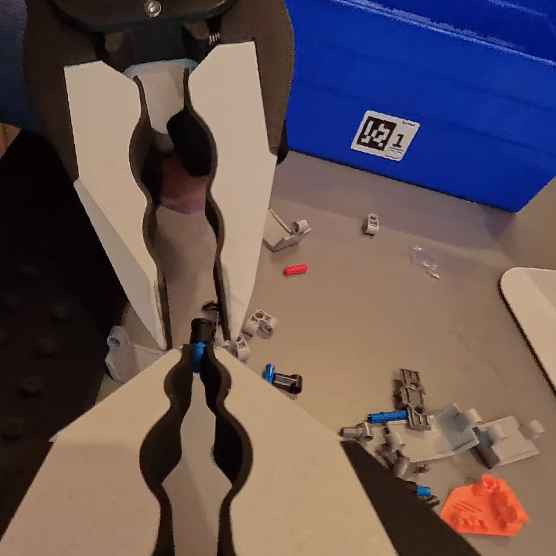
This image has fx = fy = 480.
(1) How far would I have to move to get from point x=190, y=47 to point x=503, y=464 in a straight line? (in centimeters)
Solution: 24.2 cm
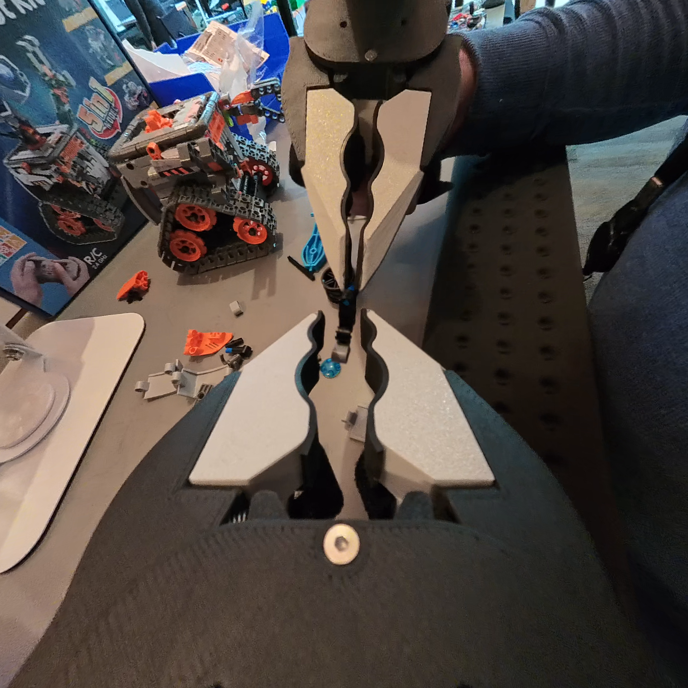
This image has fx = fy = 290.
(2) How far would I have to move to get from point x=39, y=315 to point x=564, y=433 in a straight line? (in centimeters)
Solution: 51.7 cm
